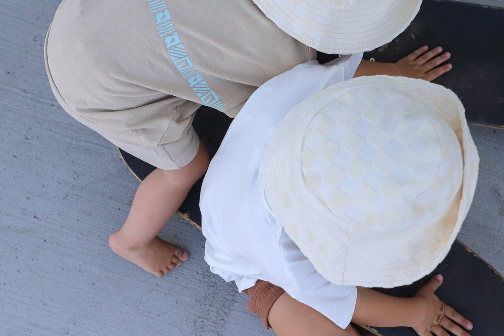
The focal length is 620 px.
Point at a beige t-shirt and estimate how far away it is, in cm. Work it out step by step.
Position in the image: (163, 42)
Endpoints: (49, 79), (262, 13)
Apparent size = √((262 − 49)² + (79 − 13)²) = 223 px
Physical size ≈ 35.4 cm
Depth = focal length × physical size ÷ apparent size = 620 × 35.4 ÷ 223 = 98.4 cm
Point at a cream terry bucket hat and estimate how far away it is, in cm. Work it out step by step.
Position in the image: (372, 179)
Endpoints: (306, 255), (448, 90)
Apparent size = √((448 − 306)² + (255 − 90)²) = 218 px
Physical size ≈ 25.6 cm
Depth = focal length × physical size ÷ apparent size = 620 × 25.6 ÷ 218 = 72.8 cm
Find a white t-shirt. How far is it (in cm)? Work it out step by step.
Position in the image: (247, 204)
Endpoints: (266, 278), (270, 80)
Apparent size = √((270 − 266)² + (278 − 80)²) = 198 px
Physical size ≈ 31.0 cm
Depth = focal length × physical size ÷ apparent size = 620 × 31.0 ÷ 198 = 97.1 cm
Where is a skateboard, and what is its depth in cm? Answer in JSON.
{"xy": [456, 275], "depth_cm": 130.0}
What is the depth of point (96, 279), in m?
1.395
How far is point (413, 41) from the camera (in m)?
1.352
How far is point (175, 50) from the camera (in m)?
0.972
